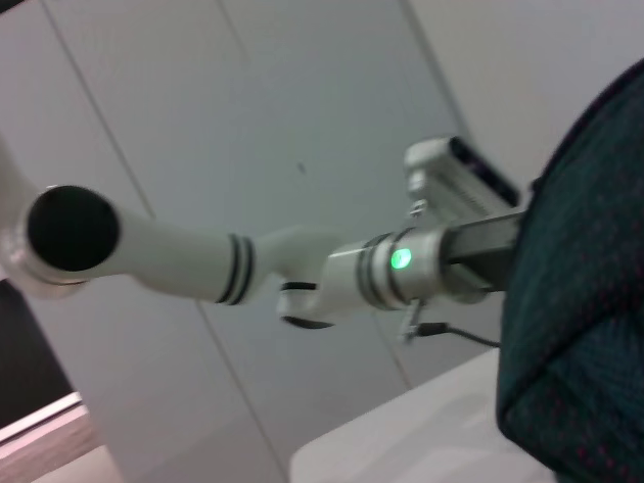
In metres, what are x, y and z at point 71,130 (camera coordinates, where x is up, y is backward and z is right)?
(0.266, -1.496, -0.599)

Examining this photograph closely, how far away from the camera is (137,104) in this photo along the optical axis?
1.477m

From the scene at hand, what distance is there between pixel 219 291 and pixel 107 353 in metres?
1.152

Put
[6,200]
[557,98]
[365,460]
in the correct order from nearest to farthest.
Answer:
1. [6,200]
2. [365,460]
3. [557,98]

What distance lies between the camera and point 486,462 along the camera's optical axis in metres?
0.505

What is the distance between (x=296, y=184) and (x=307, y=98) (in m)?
0.197

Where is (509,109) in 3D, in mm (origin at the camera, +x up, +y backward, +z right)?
(233, -1099, 332)

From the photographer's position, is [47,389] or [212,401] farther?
[47,389]

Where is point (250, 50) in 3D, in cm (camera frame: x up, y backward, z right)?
(44.1, -143.6, -16.4)

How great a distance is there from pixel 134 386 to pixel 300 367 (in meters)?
0.404

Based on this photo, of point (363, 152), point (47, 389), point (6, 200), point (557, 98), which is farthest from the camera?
point (47, 389)

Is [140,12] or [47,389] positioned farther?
[47,389]

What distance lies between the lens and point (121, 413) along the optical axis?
59.04 inches

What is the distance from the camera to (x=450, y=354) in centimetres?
139.4

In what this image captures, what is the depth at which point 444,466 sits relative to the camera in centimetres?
53.1

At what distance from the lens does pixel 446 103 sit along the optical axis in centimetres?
137.3

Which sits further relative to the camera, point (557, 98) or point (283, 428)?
point (283, 428)

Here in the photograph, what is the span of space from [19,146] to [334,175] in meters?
0.765

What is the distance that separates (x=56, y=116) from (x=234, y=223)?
0.500 metres

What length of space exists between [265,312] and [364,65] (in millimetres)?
612

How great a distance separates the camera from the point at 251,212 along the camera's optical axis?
144.8 centimetres

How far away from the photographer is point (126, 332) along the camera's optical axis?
149.2 cm

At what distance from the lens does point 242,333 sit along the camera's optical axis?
1461 millimetres
